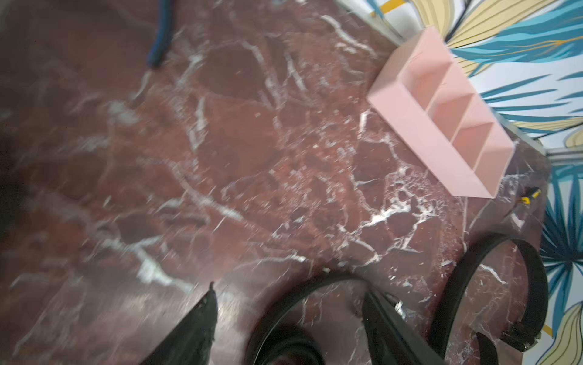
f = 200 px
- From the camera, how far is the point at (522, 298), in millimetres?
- 532 millimetres.
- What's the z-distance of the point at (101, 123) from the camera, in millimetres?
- Close to 235 millimetres.
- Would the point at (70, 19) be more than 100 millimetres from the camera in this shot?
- yep
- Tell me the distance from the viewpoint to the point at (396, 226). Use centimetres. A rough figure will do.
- About 39 centimetres.
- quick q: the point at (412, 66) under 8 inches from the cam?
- nope
